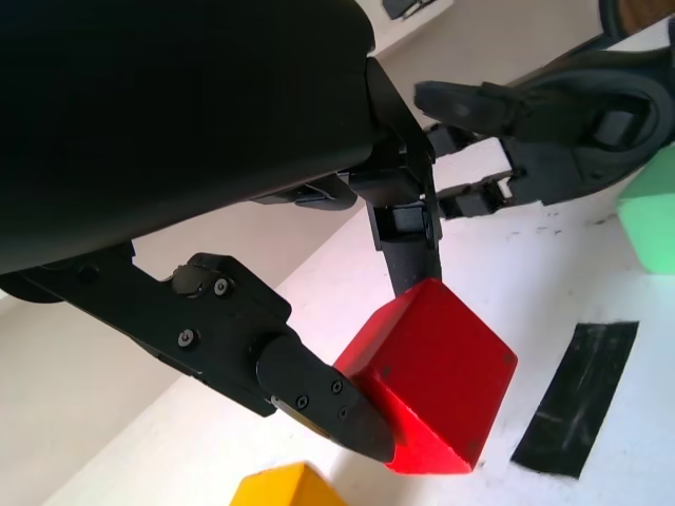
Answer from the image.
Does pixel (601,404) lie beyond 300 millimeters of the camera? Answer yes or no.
No

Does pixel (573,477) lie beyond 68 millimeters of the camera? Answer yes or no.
Yes

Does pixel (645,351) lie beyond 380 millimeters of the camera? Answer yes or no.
No

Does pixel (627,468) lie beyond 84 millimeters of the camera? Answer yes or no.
Yes

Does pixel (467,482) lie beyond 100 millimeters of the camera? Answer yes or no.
Yes

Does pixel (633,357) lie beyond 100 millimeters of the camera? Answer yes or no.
Yes

